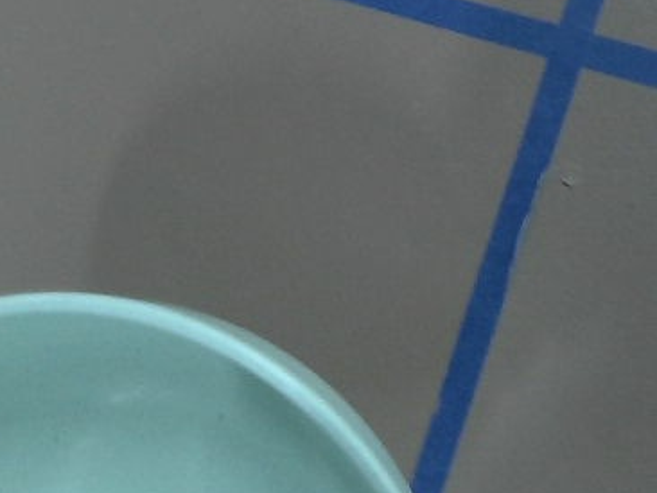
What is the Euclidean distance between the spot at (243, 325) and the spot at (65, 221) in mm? The spot at (243, 325) and the spot at (65, 221) are 74 mm apart.
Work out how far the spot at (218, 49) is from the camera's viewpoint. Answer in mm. The distance between the lens and the spot at (218, 49) is 270 mm.
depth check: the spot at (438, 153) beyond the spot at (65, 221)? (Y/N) N
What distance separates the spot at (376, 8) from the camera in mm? The camera depth at the spot at (376, 8) is 252 mm.
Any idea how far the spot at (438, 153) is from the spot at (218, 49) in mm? The segment joining the spot at (438, 153) and the spot at (218, 49) has a length of 81 mm.
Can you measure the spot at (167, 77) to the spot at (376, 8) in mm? The distance of the spot at (167, 77) from the spot at (376, 8) is about 74 mm.
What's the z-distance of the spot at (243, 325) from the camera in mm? In this image, the depth of the spot at (243, 325) is roughly 270 mm.
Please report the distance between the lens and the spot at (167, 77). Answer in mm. From where the picture was taken, the spot at (167, 77) is about 276 mm away.
